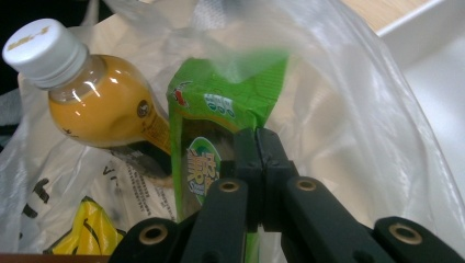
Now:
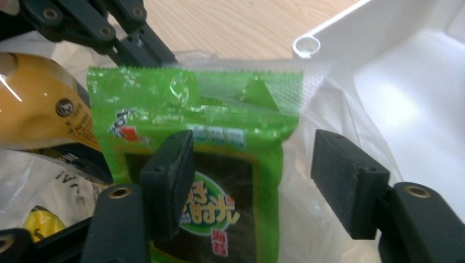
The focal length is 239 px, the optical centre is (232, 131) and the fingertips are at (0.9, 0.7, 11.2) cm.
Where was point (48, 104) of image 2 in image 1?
[132, 106]
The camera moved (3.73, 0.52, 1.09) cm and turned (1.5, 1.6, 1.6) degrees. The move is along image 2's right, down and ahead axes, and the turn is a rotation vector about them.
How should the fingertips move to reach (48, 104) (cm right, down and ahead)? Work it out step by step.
Same point in image 1: (132, 106)
Lens distortion: small
Without the rotation = (132, 106) rotated by (-1.5, -1.6, -1.6) degrees = (124, 115)
Disparity in x = 124 - 48 = 76 px
Pixels from centre = 124 - 232 = -108 px
Depth = (focal length × move right - pixels from centre × move ahead) / disparity = (239 × 3.73 - (-108) × 1.09) / 76 = (891.47 - (-117.72)) / 76 = 1009.19 / 76 = 13.3 cm
Right of the camera = (x - centre x) × depth / focal length = (48 - 232) × 13.3 / 239 = -10.2 cm
Down from the camera = (y - centre y) × depth / focal length = (104 - 131) × 13.3 / 239 = -1.5 cm
Offset = (right, down, depth) - fingertips = (-10.2, -1.5, 13.3) - (0.9, 0.7, 11.2) = (-11.1, -2.2, 2.1) cm
Between the fingers? no
